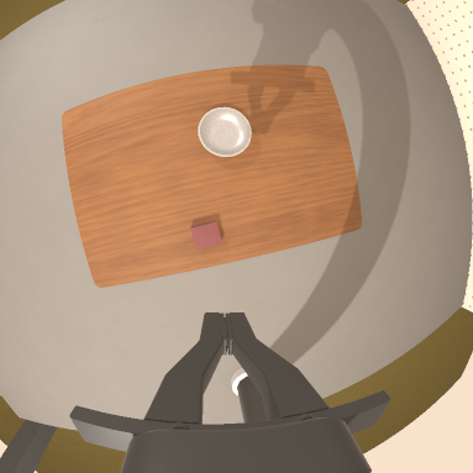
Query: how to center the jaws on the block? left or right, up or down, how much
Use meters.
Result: To aim the arm at the block, jog it 0.011 m left and 0.022 m up.
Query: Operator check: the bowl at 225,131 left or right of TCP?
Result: For alignment with the bowl, the direction of travel is right.
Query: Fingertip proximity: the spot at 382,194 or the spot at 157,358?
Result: Relative to the fingertips, the closer of the spot at 382,194 and the spot at 157,358 is the spot at 157,358.
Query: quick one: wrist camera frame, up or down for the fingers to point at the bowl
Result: Going by the hand-eye camera, the hand must shift toward the bowl up.
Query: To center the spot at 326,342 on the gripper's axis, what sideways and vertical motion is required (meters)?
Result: Getting the TCP in line with the spot at 326,342 takes 0.250 m right and 0.219 m down.
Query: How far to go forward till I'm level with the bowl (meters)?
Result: Ignoring sideways offset, the bowl is ahead of the fingertips along the approach axis by 0.232 m.
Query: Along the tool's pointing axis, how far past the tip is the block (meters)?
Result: The approach-axis offset between the TCP and the block is 0.219 m.
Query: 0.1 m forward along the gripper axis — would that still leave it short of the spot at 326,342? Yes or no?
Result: Yes.
